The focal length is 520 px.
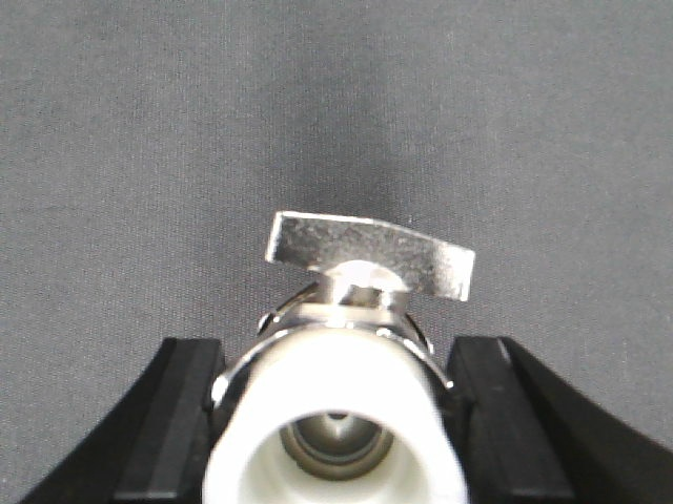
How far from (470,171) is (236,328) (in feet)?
0.599

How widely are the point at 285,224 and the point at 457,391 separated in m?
0.049

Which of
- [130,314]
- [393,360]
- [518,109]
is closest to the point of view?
[393,360]

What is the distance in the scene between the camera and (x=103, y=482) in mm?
75

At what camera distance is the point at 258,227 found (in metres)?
0.336

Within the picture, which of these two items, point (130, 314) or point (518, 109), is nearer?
point (130, 314)

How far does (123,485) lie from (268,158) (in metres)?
0.284

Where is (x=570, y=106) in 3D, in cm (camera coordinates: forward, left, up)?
(35.6, -16.0, 8.8)

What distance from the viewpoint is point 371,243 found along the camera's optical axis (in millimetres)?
112

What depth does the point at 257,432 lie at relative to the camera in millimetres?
85

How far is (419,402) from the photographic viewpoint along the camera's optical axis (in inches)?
3.53

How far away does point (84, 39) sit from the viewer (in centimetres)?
35.6

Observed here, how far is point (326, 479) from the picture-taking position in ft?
0.359

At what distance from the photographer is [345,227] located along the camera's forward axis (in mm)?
111

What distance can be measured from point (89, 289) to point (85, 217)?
0.046 meters

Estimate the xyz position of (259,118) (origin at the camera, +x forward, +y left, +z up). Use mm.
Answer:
(350, 51, 79)

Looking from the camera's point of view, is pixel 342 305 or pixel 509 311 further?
pixel 509 311

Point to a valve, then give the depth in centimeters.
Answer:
[368, 258], 11.4 centimeters
